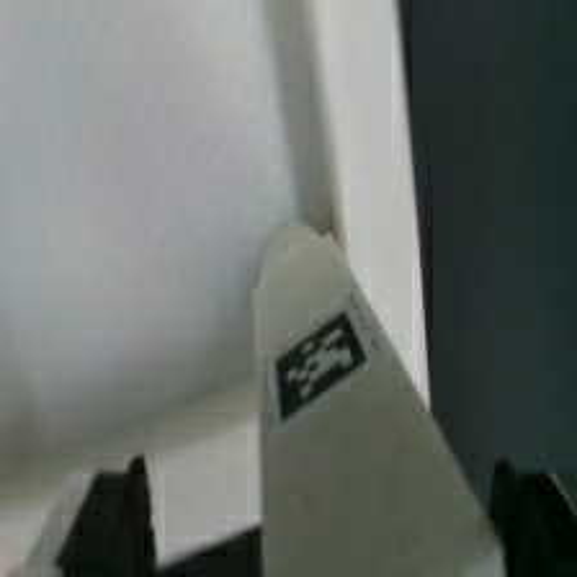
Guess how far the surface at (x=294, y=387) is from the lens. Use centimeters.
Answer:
approx. 10.1 centimeters
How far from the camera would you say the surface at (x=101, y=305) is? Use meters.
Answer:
approx. 0.171 meters
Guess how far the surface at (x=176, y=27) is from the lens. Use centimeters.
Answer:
approx. 15.8 centimeters
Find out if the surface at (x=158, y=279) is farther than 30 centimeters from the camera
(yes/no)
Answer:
no
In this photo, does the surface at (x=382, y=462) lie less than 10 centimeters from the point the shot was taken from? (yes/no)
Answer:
yes
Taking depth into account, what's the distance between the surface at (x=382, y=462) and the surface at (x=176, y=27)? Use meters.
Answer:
approx. 0.128 meters
